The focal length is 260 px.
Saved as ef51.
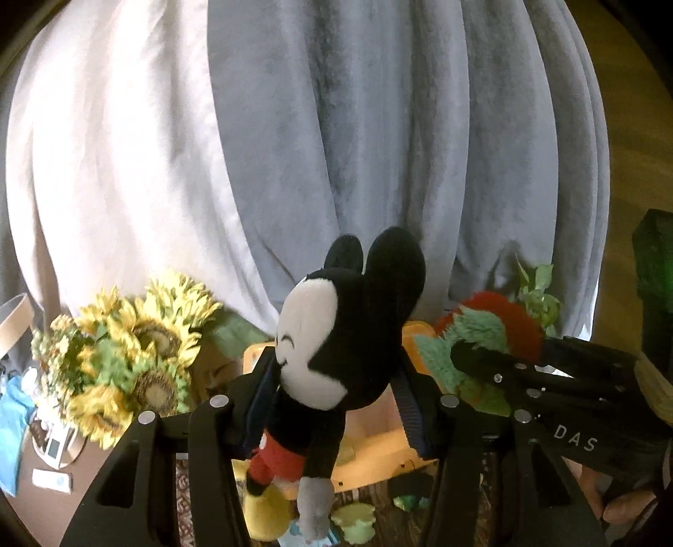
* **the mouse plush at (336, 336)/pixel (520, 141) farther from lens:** Pixel (520, 141)
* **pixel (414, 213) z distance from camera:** 35 cm
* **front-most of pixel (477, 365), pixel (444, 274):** Pixel (477, 365)
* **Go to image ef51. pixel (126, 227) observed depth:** 29 cm
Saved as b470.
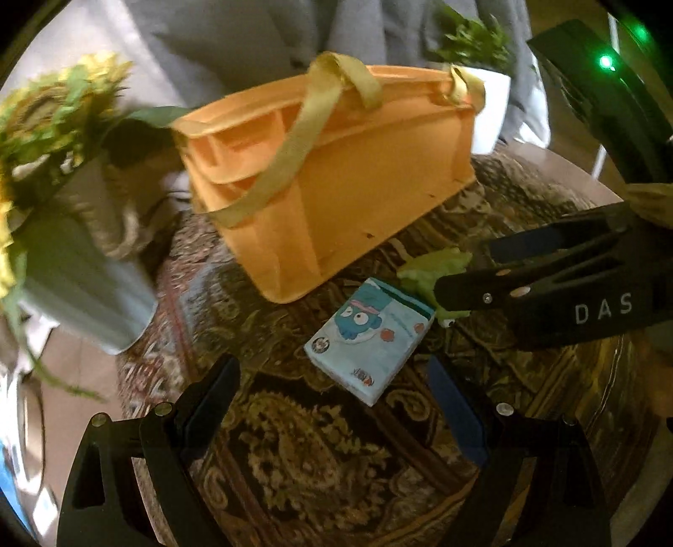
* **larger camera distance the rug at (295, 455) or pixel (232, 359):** The rug at (295, 455)
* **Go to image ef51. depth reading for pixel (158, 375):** 19 cm
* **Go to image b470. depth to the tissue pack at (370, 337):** 15 cm
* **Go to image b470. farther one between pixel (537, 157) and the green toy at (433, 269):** Pixel (537, 157)
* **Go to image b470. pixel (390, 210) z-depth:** 23 cm
